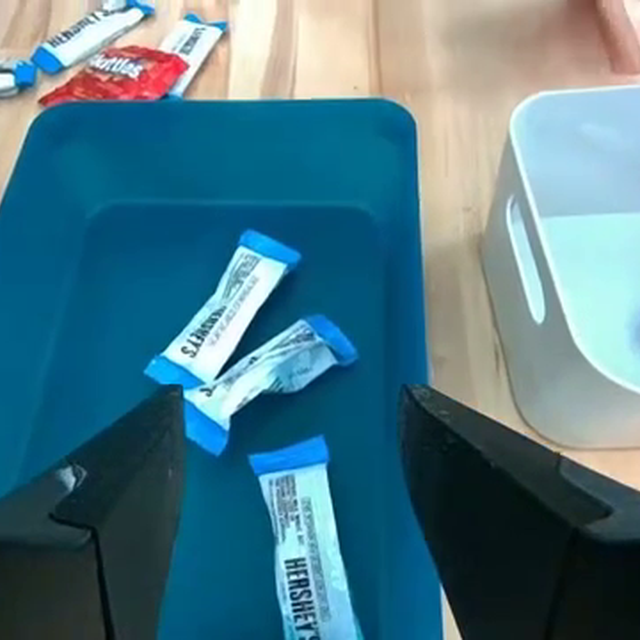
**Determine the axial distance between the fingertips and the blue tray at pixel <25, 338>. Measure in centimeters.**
16 cm more.

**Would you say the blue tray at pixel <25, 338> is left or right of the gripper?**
From what I can see, left.

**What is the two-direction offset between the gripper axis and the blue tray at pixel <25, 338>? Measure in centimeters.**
Go 12 cm left and 5 cm down.

